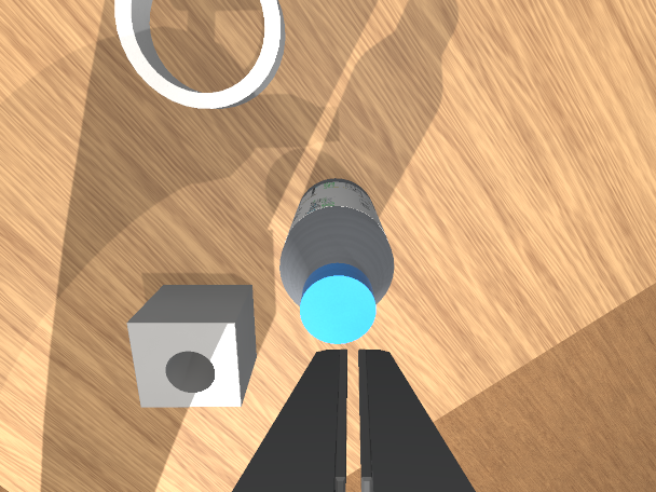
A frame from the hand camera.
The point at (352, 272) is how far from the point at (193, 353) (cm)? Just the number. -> 19.9
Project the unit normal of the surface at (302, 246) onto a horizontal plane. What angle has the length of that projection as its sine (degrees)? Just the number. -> 61
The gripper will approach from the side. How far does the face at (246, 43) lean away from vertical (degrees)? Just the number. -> 90
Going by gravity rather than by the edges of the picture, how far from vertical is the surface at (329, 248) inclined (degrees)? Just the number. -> 29
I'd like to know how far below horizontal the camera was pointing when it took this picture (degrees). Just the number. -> 71
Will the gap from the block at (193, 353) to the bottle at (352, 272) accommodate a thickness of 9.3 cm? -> no
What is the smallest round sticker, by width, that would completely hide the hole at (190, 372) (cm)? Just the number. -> 3.2
